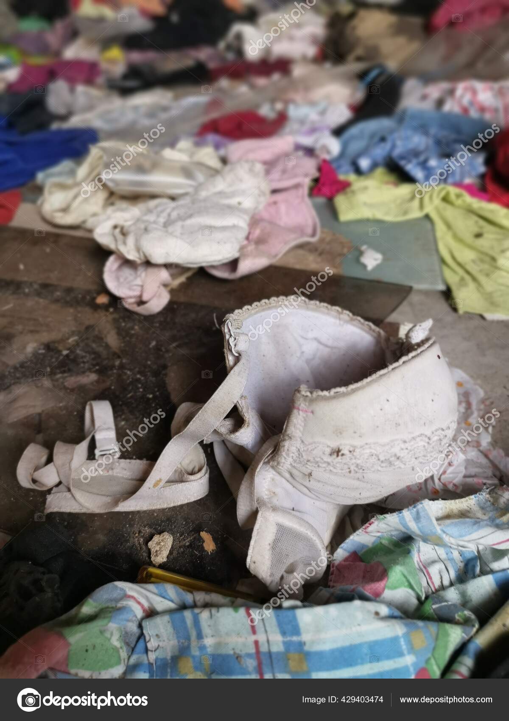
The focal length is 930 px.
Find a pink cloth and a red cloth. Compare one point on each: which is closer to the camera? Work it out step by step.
Pink cloth: pixel (279, 208), depth ≈ 182.7 cm
Red cloth: pixel (244, 125), depth ≈ 205.1 cm
Depths: 182.7 < 205.1
Closer: pink cloth
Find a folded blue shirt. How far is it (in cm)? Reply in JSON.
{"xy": [415, 146], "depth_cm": 196.4}
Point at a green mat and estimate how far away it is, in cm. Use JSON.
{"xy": [393, 245], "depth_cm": 179.0}
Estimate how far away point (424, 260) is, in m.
1.758
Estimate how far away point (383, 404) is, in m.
1.270
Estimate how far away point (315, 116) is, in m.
2.085
